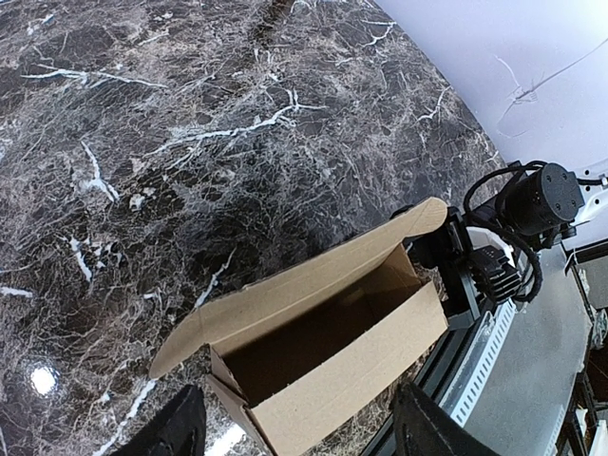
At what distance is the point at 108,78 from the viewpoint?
27.7cm

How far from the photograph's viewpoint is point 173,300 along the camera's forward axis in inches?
9.95

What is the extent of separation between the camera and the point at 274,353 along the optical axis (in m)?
0.263

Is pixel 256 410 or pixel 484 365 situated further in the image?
pixel 484 365

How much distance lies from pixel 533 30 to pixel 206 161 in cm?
65.5

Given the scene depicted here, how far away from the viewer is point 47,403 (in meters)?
0.180

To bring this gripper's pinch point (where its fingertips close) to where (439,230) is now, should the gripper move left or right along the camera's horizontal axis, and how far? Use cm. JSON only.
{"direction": "right", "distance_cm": 13.2}

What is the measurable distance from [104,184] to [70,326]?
125 millimetres

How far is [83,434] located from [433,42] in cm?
85.1

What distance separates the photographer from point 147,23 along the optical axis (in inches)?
12.37

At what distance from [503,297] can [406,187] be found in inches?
9.13

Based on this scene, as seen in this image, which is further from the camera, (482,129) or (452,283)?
(482,129)

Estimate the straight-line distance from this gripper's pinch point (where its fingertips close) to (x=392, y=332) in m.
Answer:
0.139

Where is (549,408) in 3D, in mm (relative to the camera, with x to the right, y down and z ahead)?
(515, 365, 451)

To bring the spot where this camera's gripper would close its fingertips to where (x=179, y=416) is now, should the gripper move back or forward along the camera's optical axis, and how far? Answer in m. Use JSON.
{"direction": "back", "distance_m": 0.020}

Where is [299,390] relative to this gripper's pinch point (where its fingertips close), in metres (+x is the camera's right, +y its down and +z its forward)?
(0.000, 0.038, 0.079)

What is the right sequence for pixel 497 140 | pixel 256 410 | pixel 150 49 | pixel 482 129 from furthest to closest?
pixel 497 140
pixel 482 129
pixel 150 49
pixel 256 410

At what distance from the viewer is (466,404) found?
354 millimetres

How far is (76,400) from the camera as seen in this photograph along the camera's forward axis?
0.193m

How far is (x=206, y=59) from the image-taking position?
33.5cm

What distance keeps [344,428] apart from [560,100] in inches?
27.91

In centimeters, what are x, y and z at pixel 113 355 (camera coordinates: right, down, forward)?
(-14.5, 10.0, 21.8)

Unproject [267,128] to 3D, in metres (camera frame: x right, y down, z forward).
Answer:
(-0.031, -0.109, 0.342)

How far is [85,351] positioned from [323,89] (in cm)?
39.3

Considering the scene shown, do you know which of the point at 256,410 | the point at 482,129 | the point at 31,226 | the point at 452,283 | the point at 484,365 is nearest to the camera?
the point at 256,410

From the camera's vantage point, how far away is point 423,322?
23.0 cm

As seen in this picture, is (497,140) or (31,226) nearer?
(31,226)
